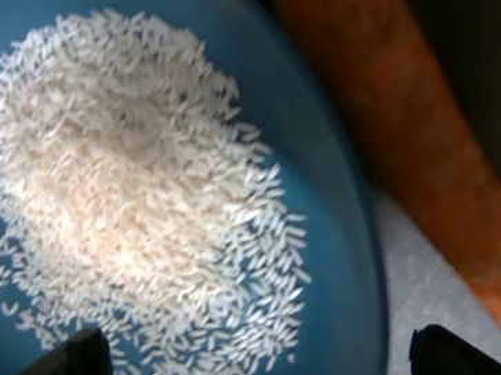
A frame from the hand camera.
Along the hand's own axes, what displacement gets it to the carrot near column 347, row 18? Answer in centimetres.
Right by 2.1 centimeters, up by 6.3 centimeters, forward by 3.6 centimeters.
